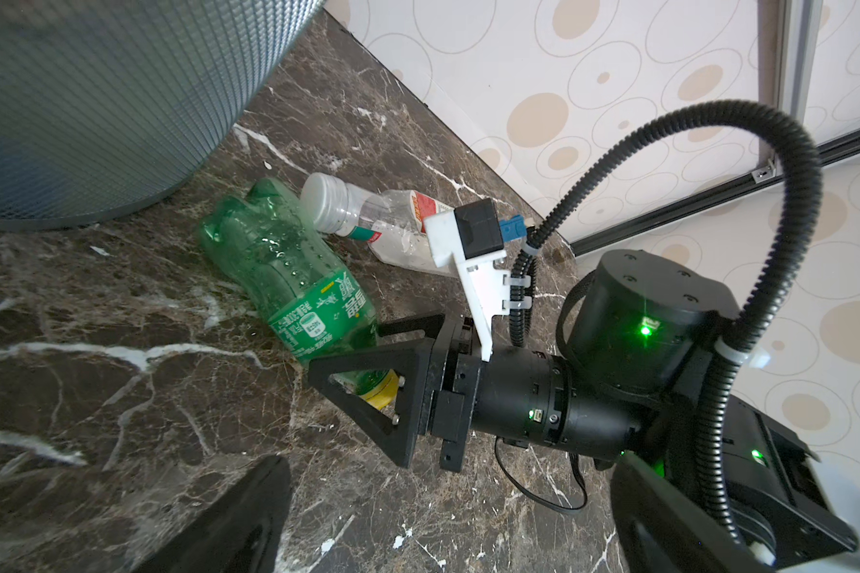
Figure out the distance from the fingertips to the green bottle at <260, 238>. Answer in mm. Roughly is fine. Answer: approx. 158mm
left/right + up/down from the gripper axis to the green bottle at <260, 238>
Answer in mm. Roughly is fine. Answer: left by 106mm, then up by 30mm
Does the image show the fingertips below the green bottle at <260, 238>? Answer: yes
